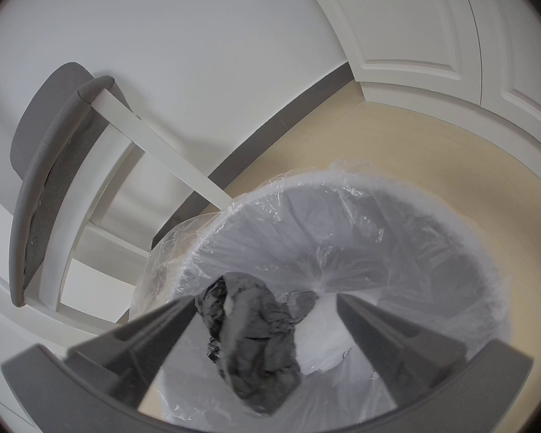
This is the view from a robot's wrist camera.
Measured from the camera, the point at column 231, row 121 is 23 inches away.
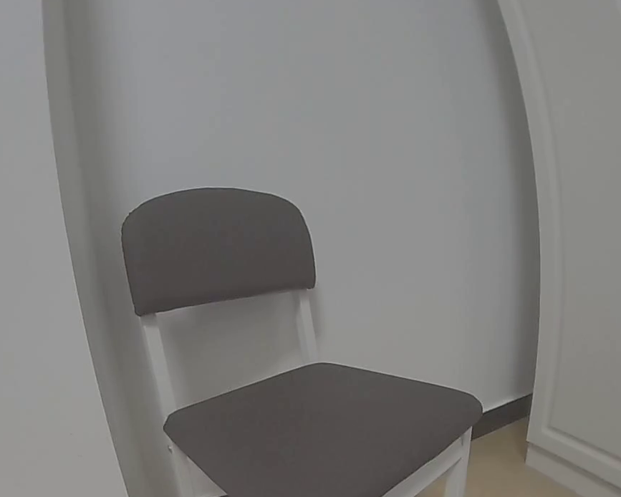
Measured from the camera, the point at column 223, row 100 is 33 inches away.
